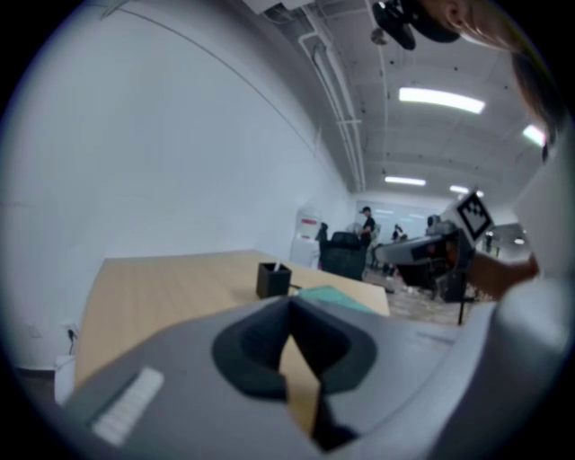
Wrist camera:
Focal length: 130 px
the spot at column 345, row 268 distance from viewpoint: 1.27 m
the spot at column 215, row 117 depth value: 0.65 m
camera-to-spot at column 280, row 196 distance: 1.36 m
farther object (the spot at column 314, row 292 | the spot at column 288, row 225): the spot at column 288, row 225
depth reading for the spot at column 281, row 139: 1.22 m
distance camera to the spot at column 320, row 276: 0.72 m
